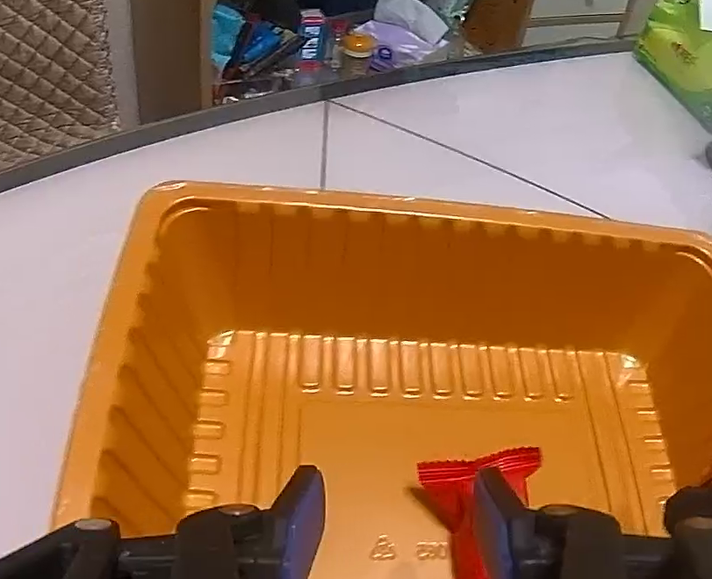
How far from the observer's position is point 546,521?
0.102 m

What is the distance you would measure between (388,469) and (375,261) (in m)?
0.090

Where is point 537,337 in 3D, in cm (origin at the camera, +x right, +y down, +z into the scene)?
(8.9, 2.3, 31.4)

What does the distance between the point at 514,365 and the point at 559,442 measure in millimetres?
46

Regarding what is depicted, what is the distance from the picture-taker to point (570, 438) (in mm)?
284

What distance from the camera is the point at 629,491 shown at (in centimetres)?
26.7

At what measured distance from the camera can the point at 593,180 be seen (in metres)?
0.429

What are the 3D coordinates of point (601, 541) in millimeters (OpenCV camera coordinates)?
(36, 38, 88)

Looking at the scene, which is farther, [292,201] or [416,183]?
[416,183]

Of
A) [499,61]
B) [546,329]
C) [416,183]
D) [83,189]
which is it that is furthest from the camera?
[499,61]

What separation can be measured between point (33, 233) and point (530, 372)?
0.277 metres

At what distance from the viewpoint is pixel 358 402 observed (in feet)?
0.942

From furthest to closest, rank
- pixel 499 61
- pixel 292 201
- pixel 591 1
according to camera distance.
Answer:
pixel 591 1 → pixel 499 61 → pixel 292 201

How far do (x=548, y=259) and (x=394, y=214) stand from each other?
7.4 centimetres

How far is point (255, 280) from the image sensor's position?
0.956 feet

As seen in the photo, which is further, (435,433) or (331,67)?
(331,67)

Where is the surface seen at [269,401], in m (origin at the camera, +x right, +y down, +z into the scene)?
(-0.038, 0.048, 0.283)

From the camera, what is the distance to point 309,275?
29.1 centimetres

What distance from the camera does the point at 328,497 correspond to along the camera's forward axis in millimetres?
255

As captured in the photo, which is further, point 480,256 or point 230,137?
point 230,137

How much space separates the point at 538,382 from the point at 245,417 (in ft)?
0.454

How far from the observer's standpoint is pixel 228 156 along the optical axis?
1.306ft

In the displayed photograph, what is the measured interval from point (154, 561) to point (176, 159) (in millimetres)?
334
